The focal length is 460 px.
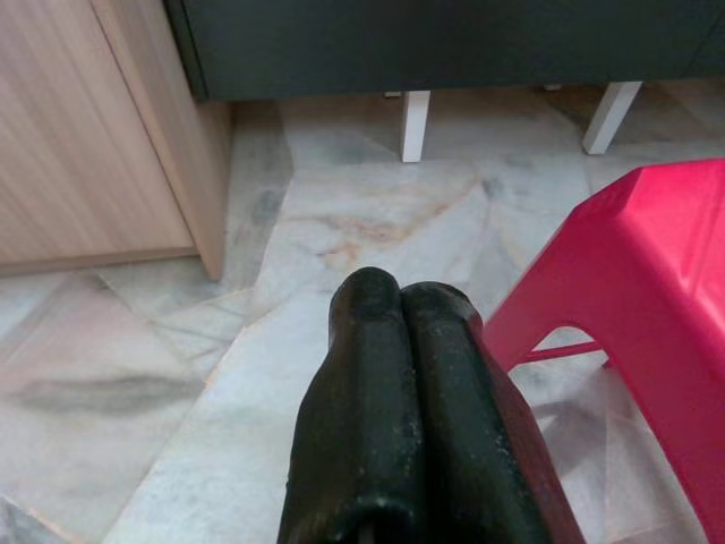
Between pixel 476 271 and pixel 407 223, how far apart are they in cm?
15.3

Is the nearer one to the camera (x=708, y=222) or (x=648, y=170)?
(x=708, y=222)

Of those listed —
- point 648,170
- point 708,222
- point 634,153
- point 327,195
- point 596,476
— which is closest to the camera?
point 708,222

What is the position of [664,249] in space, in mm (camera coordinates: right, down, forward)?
(150, -11, 229)

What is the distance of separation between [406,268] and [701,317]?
0.586 m

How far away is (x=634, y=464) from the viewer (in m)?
0.593

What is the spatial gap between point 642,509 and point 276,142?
34.20 inches

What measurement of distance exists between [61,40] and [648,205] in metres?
0.499

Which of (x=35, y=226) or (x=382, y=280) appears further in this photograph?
(x=35, y=226)

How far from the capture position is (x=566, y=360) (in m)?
0.681

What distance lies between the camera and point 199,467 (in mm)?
583

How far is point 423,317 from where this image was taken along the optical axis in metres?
0.076

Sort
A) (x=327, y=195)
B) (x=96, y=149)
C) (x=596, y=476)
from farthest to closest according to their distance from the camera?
1. (x=327, y=195)
2. (x=596, y=476)
3. (x=96, y=149)

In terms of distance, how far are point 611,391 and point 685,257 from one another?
1.630 feet

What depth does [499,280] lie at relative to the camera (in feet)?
2.545

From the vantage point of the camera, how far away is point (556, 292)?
1.008 feet

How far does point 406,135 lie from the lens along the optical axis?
2.910ft

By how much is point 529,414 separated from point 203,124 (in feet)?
2.447

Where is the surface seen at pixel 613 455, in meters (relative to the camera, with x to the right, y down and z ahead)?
(0.325, 0.238, 0.600)

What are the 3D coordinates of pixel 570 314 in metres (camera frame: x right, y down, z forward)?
(0.131, 0.027, 0.294)

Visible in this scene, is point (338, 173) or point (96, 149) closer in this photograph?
point (96, 149)

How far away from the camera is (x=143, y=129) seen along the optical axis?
1.667ft

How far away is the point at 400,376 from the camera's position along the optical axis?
0.063 m
